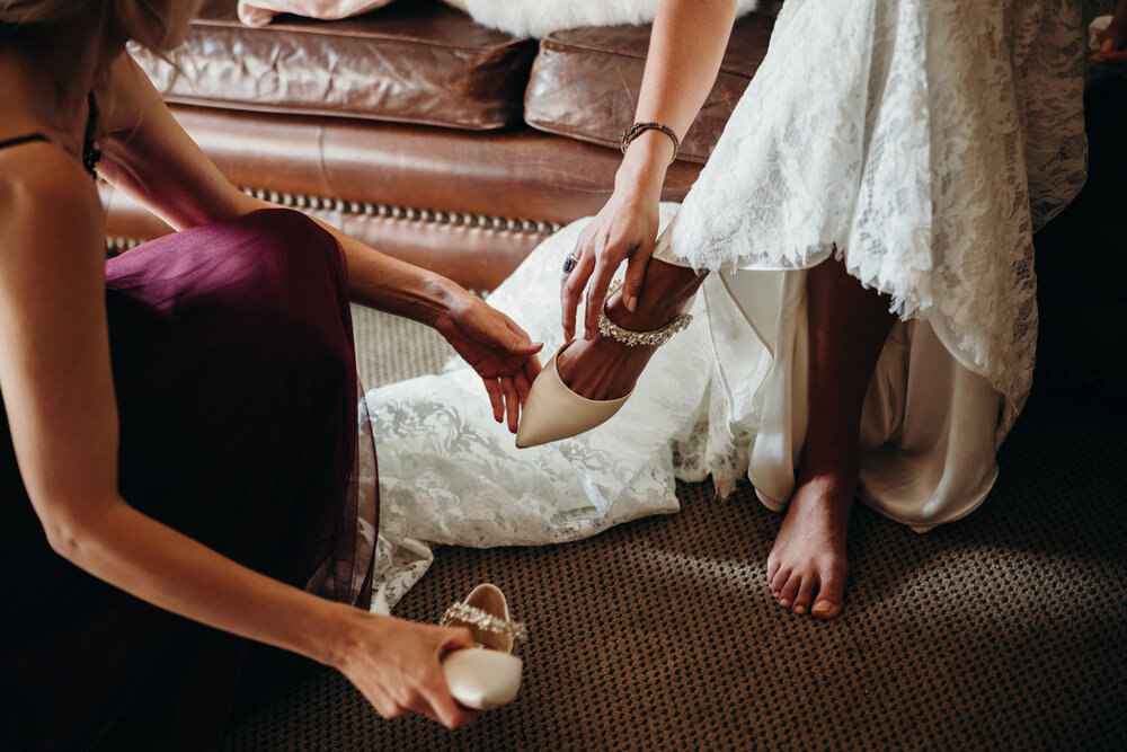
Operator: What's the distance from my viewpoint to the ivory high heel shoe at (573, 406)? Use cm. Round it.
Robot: It's about 100 centimeters away.
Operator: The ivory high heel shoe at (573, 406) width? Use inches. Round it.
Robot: Approximately 3 inches.
